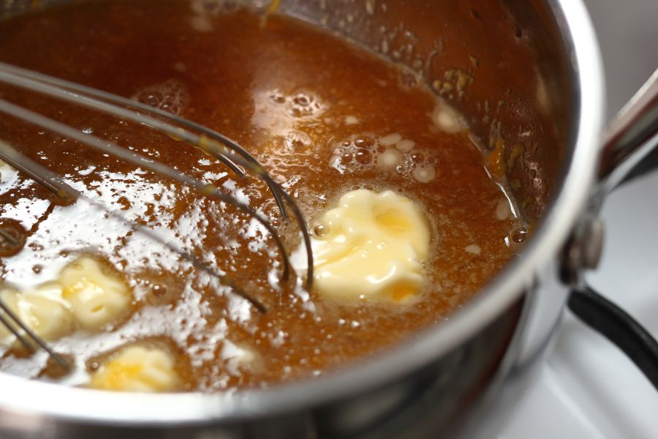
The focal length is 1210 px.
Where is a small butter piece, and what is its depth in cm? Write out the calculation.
Location: (371, 247)
Edges: (316, 285), (421, 214)
Span in the image = sqrt((421 - 316)^2 + (285 - 214)^2) = 127 px
True span: about 2.9 cm
Depth = focal length * true span / span in the image = 1210 * 2.9 / 127 = 27.6 cm
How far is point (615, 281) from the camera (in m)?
0.33
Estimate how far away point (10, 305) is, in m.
0.26
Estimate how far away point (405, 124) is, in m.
0.31
